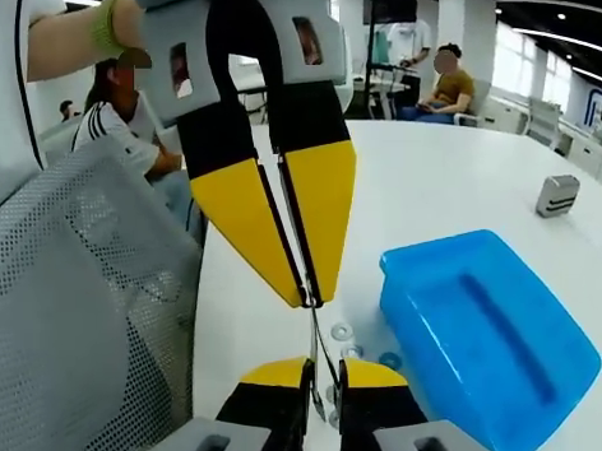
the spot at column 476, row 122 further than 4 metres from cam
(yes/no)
no
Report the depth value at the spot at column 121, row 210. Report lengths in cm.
19.3
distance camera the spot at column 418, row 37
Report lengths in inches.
69.4
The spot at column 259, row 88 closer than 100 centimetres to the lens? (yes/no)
yes
